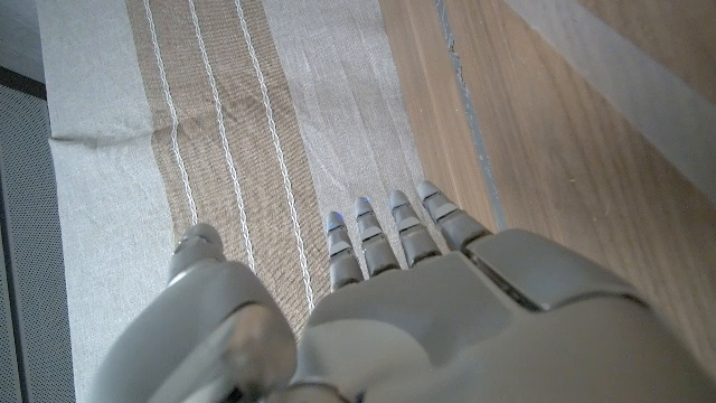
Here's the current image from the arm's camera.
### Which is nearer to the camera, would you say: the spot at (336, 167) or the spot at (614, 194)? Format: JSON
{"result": "spot at (614, 194)"}

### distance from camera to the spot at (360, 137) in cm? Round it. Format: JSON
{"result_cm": 52}

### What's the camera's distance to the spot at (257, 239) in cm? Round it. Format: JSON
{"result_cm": 52}

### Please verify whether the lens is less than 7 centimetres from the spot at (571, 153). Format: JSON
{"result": false}

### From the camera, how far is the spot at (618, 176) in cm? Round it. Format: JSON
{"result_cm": 11}

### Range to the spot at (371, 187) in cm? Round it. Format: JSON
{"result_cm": 51}

